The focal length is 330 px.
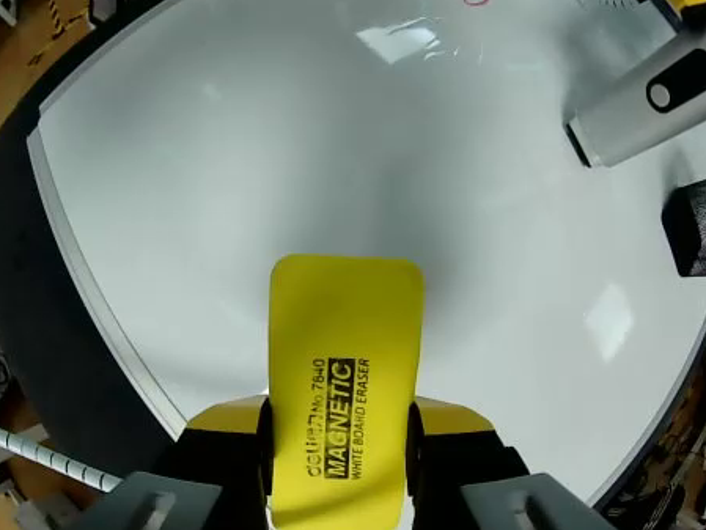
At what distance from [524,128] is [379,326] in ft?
0.63

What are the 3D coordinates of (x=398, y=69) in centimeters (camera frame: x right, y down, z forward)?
(3.1, -12.8, 19.0)

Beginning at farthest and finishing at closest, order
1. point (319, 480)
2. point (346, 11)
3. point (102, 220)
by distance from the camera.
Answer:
point (346, 11)
point (102, 220)
point (319, 480)

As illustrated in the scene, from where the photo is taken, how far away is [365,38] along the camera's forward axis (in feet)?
0.62

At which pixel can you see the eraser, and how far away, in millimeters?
[343,409], 91 millimeters

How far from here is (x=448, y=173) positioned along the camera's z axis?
7.40 inches

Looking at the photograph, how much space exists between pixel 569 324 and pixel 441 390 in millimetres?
102

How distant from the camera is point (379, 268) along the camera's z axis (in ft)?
0.30

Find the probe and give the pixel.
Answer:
(678,79)

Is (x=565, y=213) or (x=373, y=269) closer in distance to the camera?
(x=373, y=269)

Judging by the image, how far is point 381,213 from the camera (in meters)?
0.18

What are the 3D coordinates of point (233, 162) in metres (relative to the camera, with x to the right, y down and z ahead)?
(-0.069, -0.060, 0.178)

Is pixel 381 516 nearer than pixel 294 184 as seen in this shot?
Yes

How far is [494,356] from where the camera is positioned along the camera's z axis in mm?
183

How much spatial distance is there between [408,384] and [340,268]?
0.04 m

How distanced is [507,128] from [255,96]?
16.7 cm

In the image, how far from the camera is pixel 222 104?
0.18m

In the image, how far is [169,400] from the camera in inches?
6.51

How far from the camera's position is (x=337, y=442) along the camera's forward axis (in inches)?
3.57
